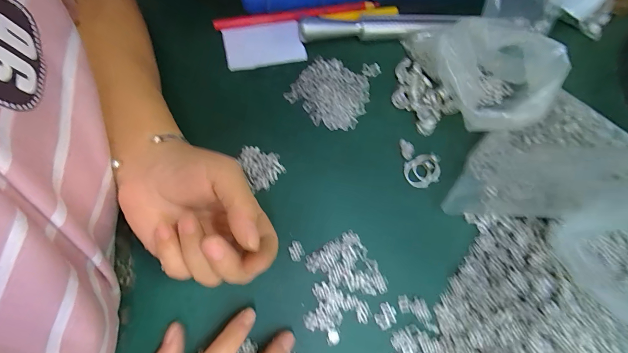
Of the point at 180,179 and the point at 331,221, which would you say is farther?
the point at 331,221

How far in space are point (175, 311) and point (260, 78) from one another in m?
0.22

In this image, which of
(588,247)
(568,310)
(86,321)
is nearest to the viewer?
(86,321)

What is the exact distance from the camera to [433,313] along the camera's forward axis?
250 mm

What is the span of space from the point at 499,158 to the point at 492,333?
0.488 ft

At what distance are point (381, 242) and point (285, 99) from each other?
6.42 inches

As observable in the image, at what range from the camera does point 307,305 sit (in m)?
0.25

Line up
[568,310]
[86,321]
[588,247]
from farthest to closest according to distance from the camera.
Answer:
[588,247]
[568,310]
[86,321]

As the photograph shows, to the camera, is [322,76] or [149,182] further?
[322,76]

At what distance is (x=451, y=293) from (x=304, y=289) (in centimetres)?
12.3

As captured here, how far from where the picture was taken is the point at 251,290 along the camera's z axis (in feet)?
0.81

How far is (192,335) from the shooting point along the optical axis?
23.6cm

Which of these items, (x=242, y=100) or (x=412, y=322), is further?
(x=242, y=100)

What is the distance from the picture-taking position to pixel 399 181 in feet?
0.91

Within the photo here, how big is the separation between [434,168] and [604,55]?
22.7 cm

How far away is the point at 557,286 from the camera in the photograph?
0.748 feet

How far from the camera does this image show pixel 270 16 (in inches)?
11.83

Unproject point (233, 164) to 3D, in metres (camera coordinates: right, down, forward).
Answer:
(-0.052, -0.007, 0.195)

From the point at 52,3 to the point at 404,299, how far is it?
31.0 centimetres

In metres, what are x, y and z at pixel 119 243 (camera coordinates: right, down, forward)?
(-0.159, 0.055, 0.247)

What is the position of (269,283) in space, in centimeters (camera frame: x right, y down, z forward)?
(-3.7, 8.9, 25.0)

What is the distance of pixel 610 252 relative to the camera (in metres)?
0.25

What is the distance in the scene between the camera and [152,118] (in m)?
0.22
